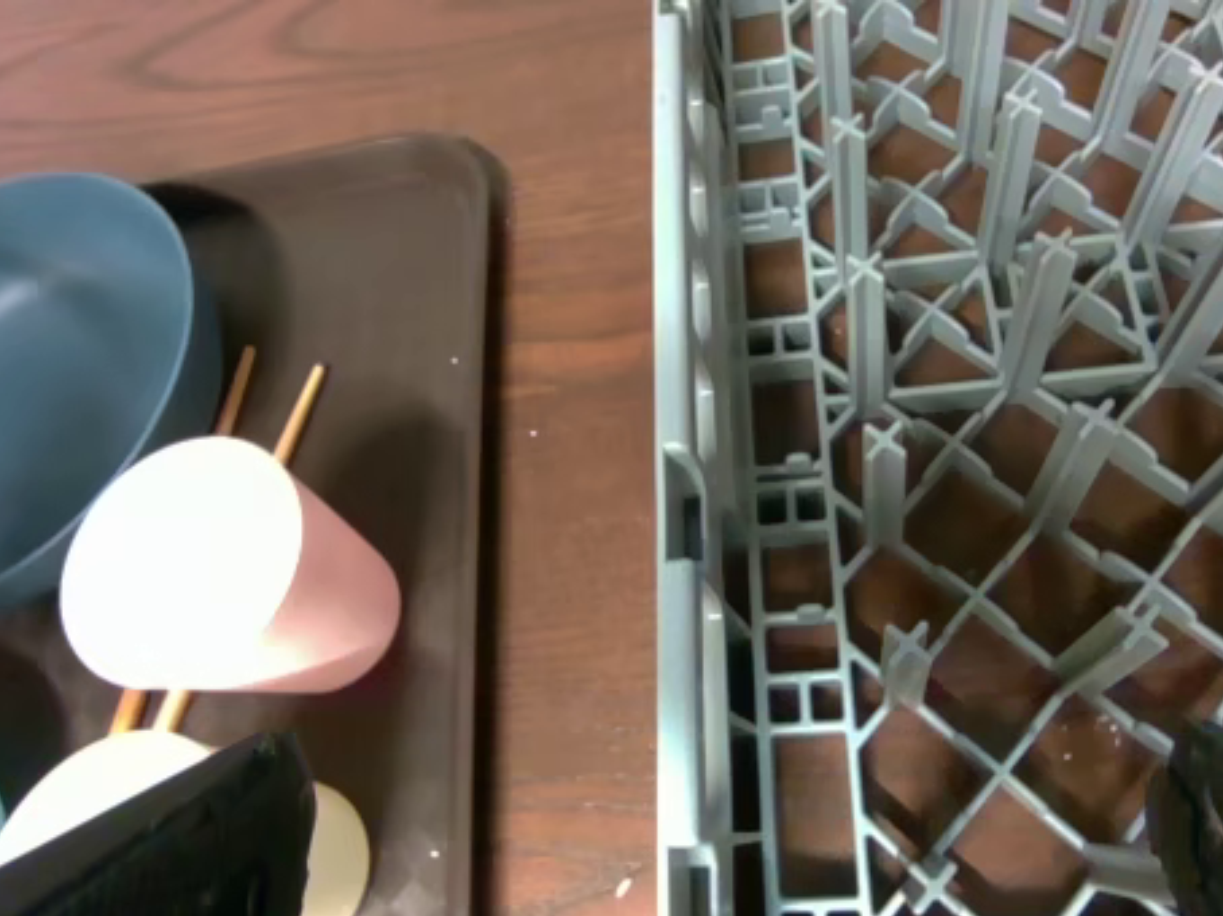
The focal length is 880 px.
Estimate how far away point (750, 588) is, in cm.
29.5
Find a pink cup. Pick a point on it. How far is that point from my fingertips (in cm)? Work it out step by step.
Where the fingertips would meet: pixel (717, 802), depth ≈ 9.5 cm
Pink cup: pixel (227, 583), depth ≈ 25.1 cm
Forward = object depth − fingertip depth = 25.1 − 9.5 = 15.6 cm
Right of the fingertips ≈ -14.2 cm
Down from the fingertips ≈ -0.5 cm
Distance = √(forward² + right² + down²) = √(15.6² + (-14.2)² + (-0.5)²) = 21.1 cm
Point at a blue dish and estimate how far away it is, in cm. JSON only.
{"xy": [41, 327], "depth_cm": 40.5}
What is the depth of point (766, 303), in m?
0.347
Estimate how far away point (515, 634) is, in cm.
32.1
